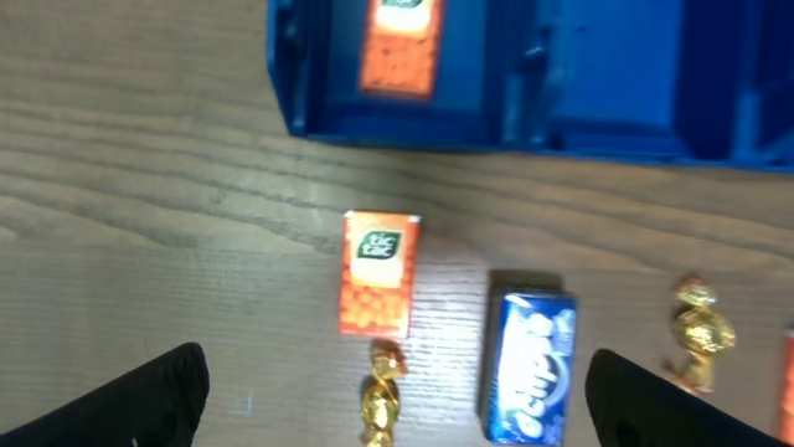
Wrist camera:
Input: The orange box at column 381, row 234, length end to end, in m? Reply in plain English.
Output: 0.064 m or so.
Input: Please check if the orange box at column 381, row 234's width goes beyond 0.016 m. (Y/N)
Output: Y
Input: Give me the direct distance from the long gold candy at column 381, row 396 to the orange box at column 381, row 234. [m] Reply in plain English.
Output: Estimated: 0.086 m.
